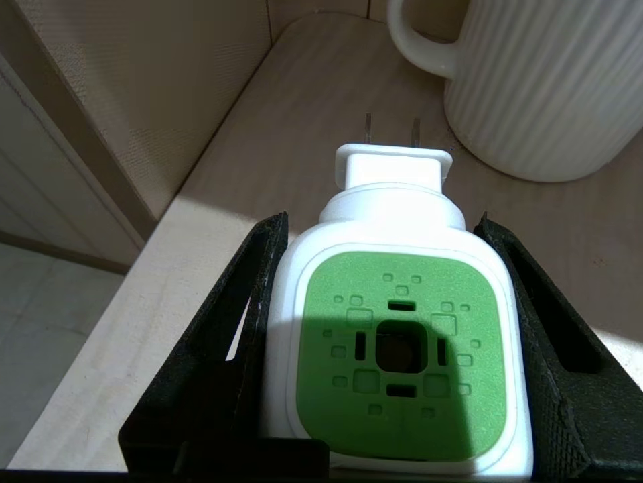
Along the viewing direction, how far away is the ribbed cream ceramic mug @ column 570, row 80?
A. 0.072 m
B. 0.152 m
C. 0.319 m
B.
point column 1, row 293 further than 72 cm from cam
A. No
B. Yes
B.
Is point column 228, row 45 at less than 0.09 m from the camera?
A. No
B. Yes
A.
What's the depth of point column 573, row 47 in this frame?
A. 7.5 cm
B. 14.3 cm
B.
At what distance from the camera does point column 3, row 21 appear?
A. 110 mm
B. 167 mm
A.
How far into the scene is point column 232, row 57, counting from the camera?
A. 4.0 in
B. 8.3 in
B.
